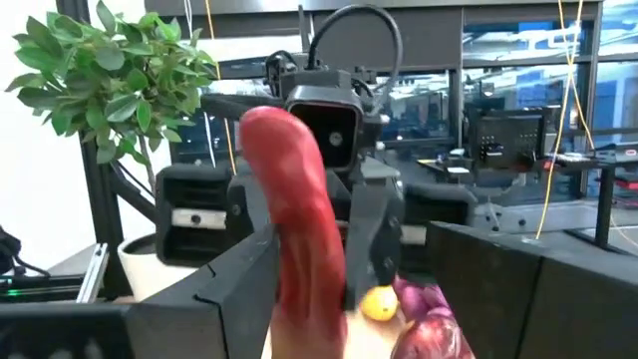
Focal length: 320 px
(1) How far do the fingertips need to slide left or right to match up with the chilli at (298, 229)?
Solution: left 2.0 centimeters
